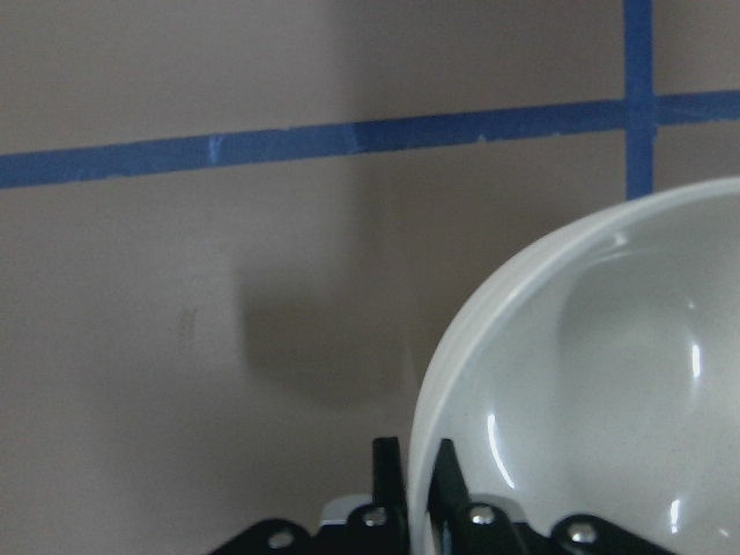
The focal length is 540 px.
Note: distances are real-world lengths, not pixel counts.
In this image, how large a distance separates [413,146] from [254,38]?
61mm

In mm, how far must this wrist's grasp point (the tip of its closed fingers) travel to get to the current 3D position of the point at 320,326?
57

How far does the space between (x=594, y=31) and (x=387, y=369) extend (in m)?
0.135

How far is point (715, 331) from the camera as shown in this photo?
179 millimetres

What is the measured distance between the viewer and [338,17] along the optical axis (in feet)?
0.563

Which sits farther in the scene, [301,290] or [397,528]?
[301,290]

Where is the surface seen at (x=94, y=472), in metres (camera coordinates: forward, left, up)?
(0.184, 0.096, -0.066)

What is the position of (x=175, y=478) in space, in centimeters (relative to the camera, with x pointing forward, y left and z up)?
(18.8, 6.9, -7.0)

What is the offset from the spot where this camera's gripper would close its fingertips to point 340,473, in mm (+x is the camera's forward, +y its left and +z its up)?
(35, 24, -13)

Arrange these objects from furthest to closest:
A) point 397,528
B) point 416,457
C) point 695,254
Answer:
point 695,254, point 416,457, point 397,528

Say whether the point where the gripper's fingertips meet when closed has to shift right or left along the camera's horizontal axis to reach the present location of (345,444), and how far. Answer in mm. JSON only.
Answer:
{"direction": "left", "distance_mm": 22}

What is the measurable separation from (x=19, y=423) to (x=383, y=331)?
126mm

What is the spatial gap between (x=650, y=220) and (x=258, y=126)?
0.125 meters

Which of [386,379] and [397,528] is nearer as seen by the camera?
[397,528]

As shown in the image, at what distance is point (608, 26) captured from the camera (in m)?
0.181

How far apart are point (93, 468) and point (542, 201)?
0.592 feet

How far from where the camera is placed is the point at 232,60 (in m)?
0.170

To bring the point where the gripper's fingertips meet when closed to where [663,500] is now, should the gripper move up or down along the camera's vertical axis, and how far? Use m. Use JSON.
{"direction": "down", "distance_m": 0.019}

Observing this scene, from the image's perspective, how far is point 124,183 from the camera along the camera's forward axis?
6.74 inches

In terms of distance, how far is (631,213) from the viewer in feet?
0.494

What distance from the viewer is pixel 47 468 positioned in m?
0.182

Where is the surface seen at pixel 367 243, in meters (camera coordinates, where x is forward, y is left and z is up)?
(0.182, 0.002, 0.012)

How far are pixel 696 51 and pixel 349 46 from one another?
12.1 centimetres

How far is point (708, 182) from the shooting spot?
0.192 meters

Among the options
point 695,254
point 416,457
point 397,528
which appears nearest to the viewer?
point 397,528

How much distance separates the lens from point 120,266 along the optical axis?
6.83 inches

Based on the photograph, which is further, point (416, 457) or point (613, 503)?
point (613, 503)
